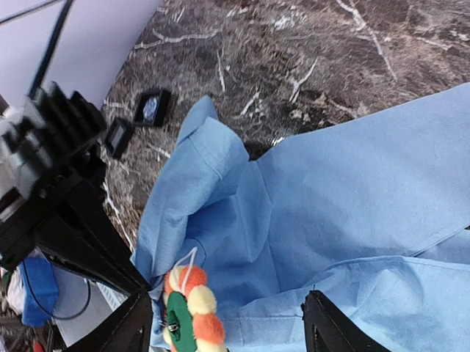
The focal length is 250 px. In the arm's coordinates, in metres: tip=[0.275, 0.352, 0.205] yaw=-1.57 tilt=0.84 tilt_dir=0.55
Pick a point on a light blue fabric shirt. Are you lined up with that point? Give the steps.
Light blue fabric shirt: pixel (353, 210)
Spot straight below the gripper: (315, 261)
Gap right in the image ≈ 0.042 m
Gap up in the image ≈ 0.051 m
Image right, in the arm's axes = (cos(yaw), sin(yaw)) = (cos(-1.57), sin(-1.57)) = (0.001, -1.000)
Image up, in the arm's axes = (-sin(yaw), cos(yaw)) = (1.000, 0.001)
Move = gap right × image right + gap up × image up = 0.042 × (0.001, -1.000) + 0.051 × (1.000, 0.001) = (0.051, -0.042) m
New position = tip + move = (0.275, 0.352) + (0.051, -0.042) = (0.326, 0.310) m
Length of the move = √(0.051² + (-0.042)²) = 0.066 m
Lined up (within 0.02 m)? 0.066 ≥ 0.02, so no
